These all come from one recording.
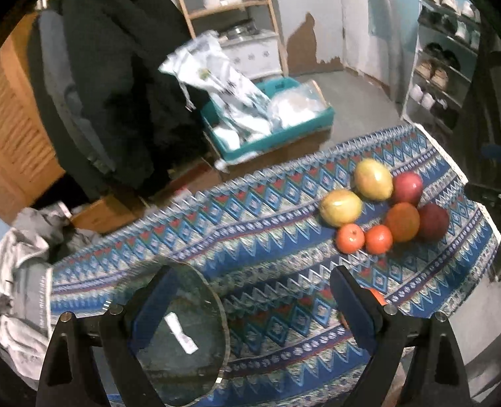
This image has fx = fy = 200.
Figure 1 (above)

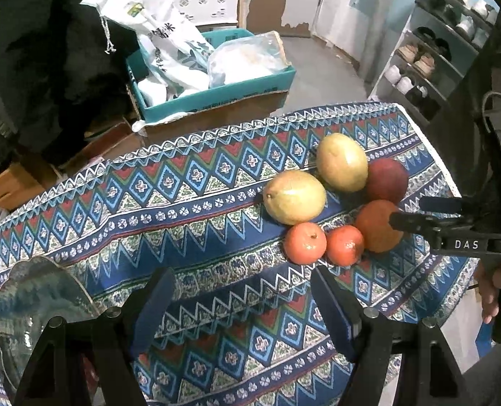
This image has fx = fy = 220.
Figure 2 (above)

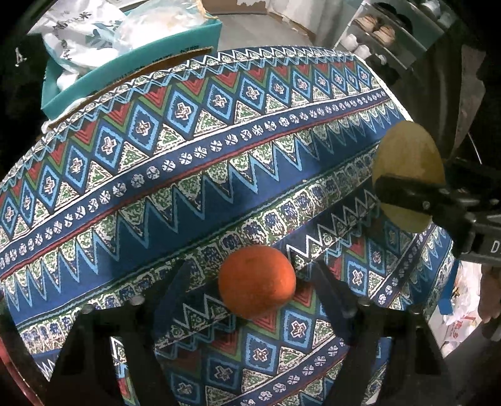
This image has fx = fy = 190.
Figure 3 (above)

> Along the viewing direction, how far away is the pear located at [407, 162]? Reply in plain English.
Estimated at 8.5 cm.
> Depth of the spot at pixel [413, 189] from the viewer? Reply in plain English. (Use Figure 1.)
Its depth is about 26.4 cm.
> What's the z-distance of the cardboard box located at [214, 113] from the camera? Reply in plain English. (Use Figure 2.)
42.6 cm from the camera.
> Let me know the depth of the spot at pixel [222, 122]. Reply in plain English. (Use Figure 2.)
46.4 cm or so.
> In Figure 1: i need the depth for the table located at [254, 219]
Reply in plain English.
Depth: 33.8 cm.
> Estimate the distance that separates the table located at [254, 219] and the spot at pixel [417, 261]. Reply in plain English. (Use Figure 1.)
About 30.3 cm apart.
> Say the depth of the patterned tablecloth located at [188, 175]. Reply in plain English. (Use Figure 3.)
The depth is 14.2 cm.
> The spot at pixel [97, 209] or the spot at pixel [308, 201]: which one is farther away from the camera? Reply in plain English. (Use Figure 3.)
The spot at pixel [308, 201], by depth.
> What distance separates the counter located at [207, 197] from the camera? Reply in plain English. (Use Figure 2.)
25.5 cm or so.
